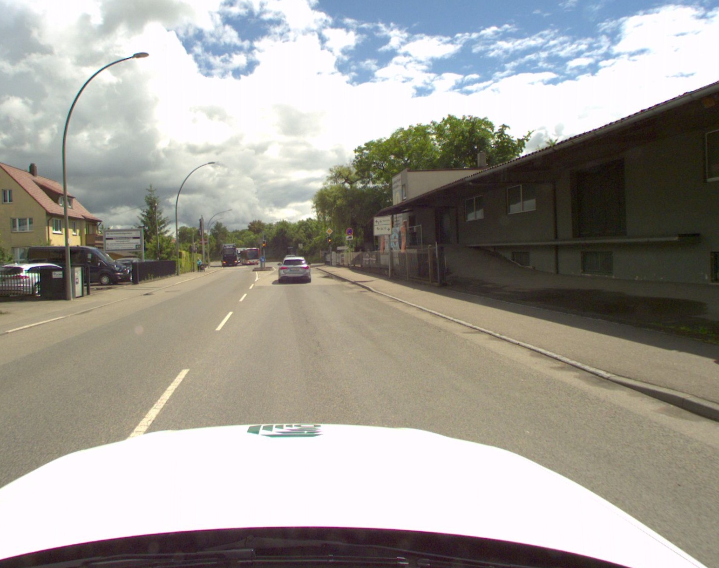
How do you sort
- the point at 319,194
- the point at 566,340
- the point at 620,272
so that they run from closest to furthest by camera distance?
1. the point at 566,340
2. the point at 620,272
3. the point at 319,194

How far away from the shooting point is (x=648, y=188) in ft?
50.4

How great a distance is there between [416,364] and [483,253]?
19.4 metres

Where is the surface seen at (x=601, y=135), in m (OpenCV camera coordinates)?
(5.56, -3.51, 11.72)

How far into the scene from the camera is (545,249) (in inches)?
818

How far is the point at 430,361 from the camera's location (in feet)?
22.5

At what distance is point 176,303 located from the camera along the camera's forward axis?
48.9 ft

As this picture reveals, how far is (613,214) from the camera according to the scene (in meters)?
17.2

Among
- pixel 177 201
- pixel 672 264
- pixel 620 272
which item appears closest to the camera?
pixel 672 264

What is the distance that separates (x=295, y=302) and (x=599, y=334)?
28.9 feet

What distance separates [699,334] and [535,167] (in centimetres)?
936

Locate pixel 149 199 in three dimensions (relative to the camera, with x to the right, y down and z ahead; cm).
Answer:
(-2233, -884, 4422)

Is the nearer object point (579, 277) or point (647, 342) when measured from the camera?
point (647, 342)

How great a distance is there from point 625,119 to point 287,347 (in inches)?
342

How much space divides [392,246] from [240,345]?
2182 centimetres

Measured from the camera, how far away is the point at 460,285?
18.0 m

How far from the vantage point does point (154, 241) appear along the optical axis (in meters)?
37.6

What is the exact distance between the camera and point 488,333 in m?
9.29

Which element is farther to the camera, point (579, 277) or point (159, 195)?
point (159, 195)

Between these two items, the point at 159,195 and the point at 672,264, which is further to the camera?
the point at 159,195

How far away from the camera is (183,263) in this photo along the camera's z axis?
3973cm

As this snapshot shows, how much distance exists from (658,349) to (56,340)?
405 inches

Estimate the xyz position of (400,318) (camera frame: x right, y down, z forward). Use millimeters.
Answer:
(848, 791, 11270)
